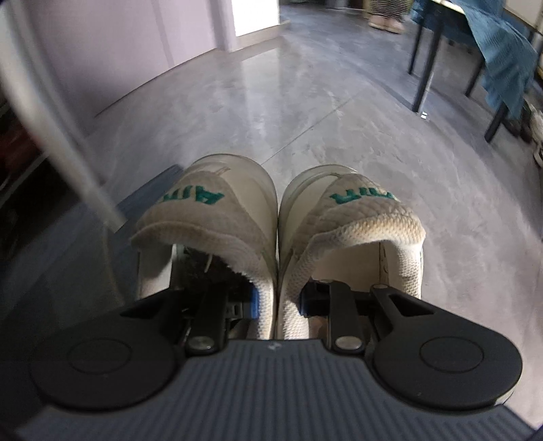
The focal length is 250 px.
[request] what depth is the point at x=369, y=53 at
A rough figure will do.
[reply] 103 cm.
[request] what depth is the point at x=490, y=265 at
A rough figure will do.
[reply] 44 cm.
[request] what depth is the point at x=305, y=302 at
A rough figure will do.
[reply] 9 cm.
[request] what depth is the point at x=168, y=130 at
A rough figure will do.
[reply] 67 cm.
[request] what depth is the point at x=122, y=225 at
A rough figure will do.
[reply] 48 cm.
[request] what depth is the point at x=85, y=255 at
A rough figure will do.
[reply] 45 cm.
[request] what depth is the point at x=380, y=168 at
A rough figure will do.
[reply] 59 cm.
